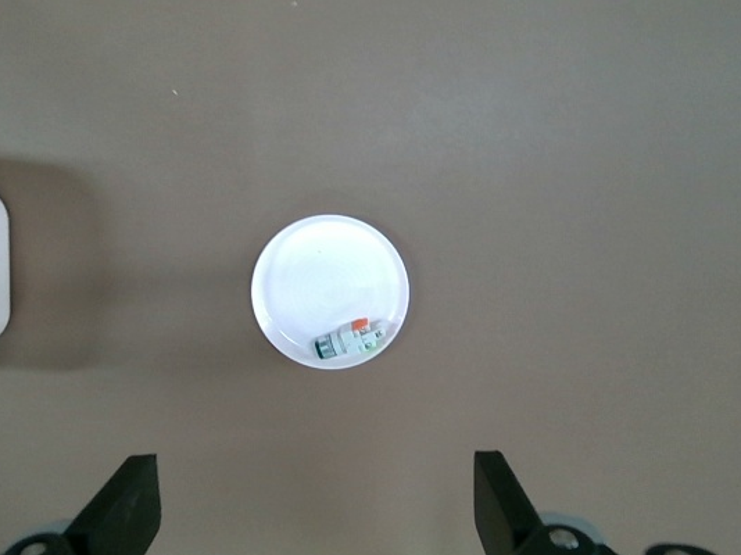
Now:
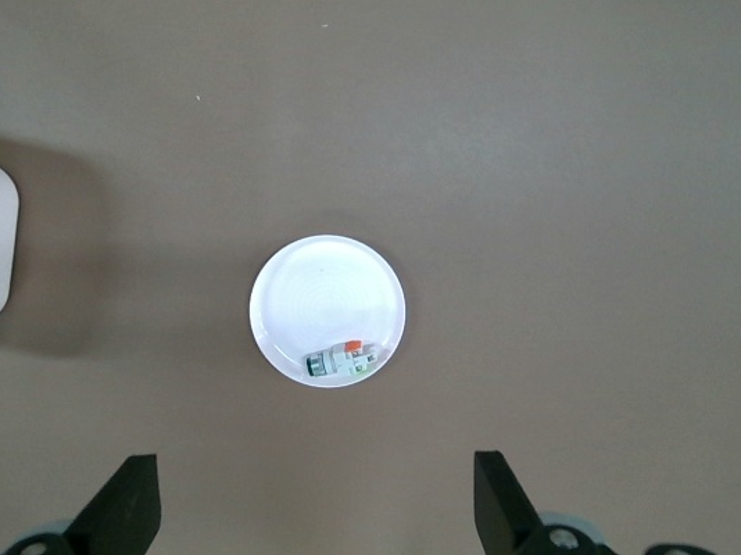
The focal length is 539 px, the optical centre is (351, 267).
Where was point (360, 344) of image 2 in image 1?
[366, 322]
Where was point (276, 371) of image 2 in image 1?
[285, 357]
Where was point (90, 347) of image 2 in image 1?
[98, 355]
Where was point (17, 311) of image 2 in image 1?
[20, 328]
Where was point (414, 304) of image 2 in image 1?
[416, 276]
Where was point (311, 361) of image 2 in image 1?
[319, 344]
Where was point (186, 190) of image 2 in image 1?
[174, 187]
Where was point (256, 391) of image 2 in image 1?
[268, 381]
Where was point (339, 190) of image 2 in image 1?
[328, 169]
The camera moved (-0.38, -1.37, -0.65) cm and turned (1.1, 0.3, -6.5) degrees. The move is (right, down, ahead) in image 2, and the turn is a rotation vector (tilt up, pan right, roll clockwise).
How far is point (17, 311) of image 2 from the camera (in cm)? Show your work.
In image 1: (20, 328)
Lens distortion: small
Corrected for the turn = (20, 328) rotated by (-1.1, -0.3, 6.5) degrees = (10, 300)
Shift in y = 300 - 311 = -11 px
Pixels from centre = 300 - 267 = 33 px
Depth = (focal length * move down - pixels from centre * move ahead) / shift = (539 * (-1.37) - 33 * (-0.65)) / (-11) = (-738.43 - (-21.45)) / (-11) = -716.98 / (-11) = 65.2 cm
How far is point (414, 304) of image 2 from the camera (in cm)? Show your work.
In image 1: (416, 276)
Lens distortion: small
Corrected for the turn = (416, 276) rotated by (-1.1, -0.3, 6.5) degrees = (411, 293)
Shift in y = 293 - 304 = -11 px
Pixels from centre = 293 - 267 = 26 px
Depth = (focal length * move down - pixels from centre * move ahead) / shift = (539 * (-1.37) - 26 * (-0.65)) / (-11) = (-738.43 - (-16.9)) / (-11) = -721.53 / (-11) = 65.6 cm
